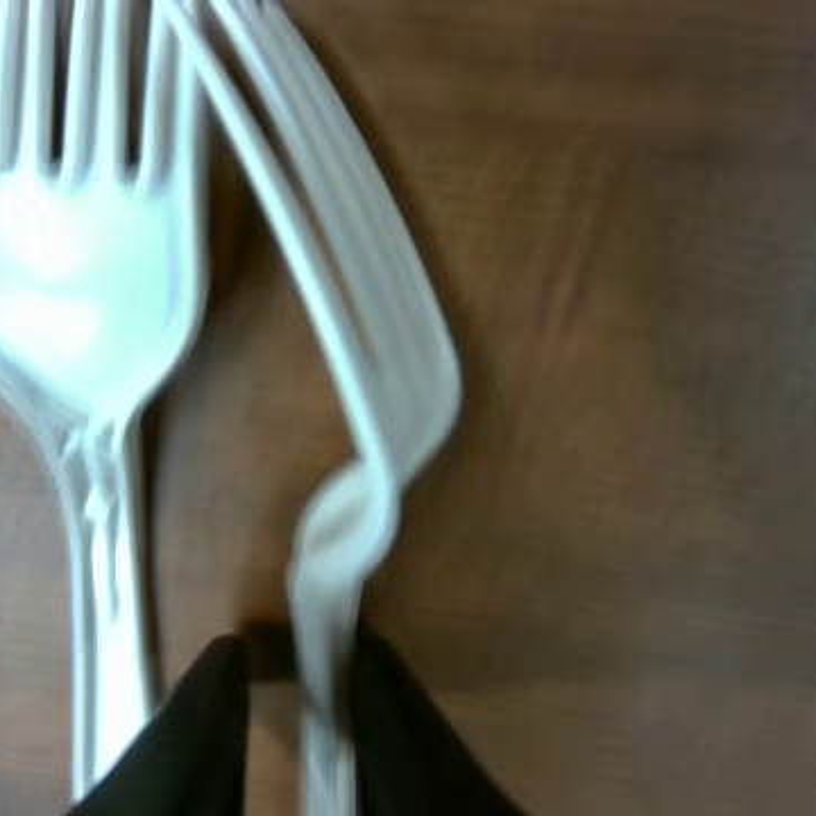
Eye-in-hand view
- Does the white fork at (57, 245) lie on the left-hand or right-hand side of the gripper?
- left
- Along the gripper frame's vertical axis, how far is the white fork at (57, 245) from where the gripper points?
- 54 mm up
- how far do the fingers have to go forward to get to the white fork at (57, 245)
- around 6 mm
